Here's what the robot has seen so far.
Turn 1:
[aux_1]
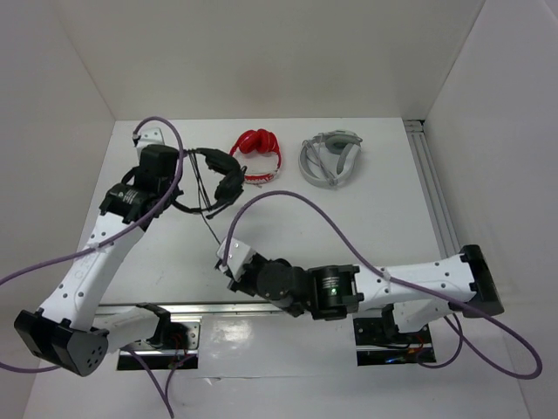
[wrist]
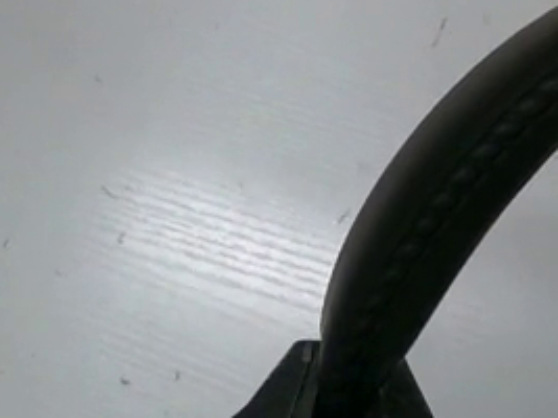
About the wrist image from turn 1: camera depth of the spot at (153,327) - 40 cm
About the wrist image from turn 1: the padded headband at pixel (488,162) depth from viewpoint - 10 cm
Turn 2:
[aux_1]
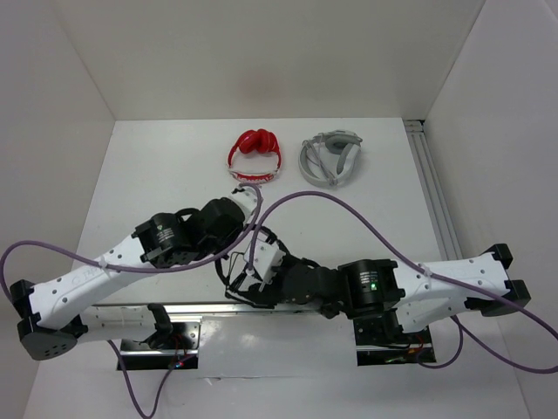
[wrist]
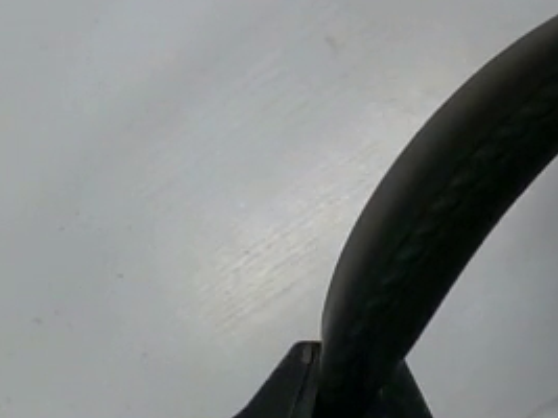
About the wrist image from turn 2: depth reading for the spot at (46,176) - 41 cm
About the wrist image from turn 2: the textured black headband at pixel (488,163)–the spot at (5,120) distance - 35 cm
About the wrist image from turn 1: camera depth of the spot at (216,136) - 41 cm
